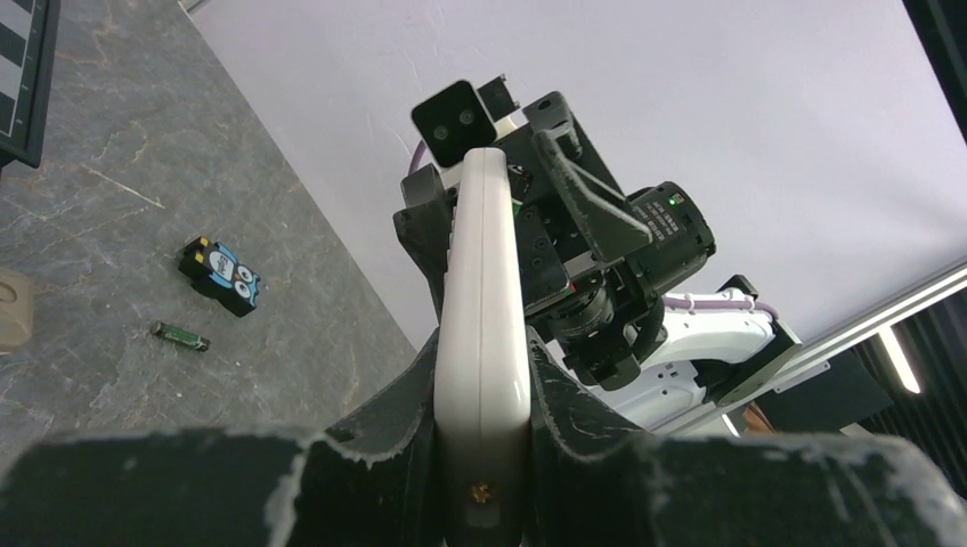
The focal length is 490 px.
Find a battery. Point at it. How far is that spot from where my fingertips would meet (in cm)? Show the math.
Where the fingertips would meet: pixel (484, 337), depth ≈ 14.9 cm
Battery: pixel (169, 333), depth ≈ 35.6 cm
Ahead = object depth - fingertip depth = 35.6 - 14.9 = 20.7 cm
Right of the fingertips ≈ -23.3 cm
Down from the fingertips ≈ 2.4 cm
Straight-line distance = √(ahead² + right² + down²) = √(20.7² + (-23.3)² + 2.4²) = 31.3 cm
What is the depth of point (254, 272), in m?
0.511
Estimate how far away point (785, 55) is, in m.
0.753
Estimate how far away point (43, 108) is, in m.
0.320
